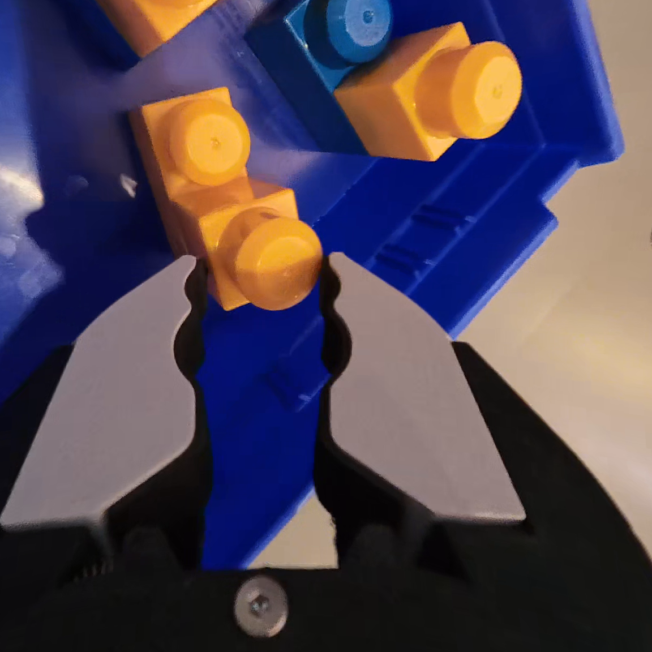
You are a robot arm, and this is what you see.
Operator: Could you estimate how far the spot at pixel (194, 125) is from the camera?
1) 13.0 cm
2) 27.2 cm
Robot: 1) 13.0 cm
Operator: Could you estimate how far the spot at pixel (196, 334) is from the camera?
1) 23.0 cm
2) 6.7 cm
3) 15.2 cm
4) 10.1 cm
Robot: 4) 10.1 cm
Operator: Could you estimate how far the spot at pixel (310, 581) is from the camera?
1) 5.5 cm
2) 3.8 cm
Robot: 1) 5.5 cm
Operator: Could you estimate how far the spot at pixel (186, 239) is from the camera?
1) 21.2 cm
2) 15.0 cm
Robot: 2) 15.0 cm
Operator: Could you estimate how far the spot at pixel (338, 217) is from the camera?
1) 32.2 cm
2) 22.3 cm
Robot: 2) 22.3 cm
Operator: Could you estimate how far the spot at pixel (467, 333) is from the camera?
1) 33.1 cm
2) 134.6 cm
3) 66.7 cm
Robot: 1) 33.1 cm
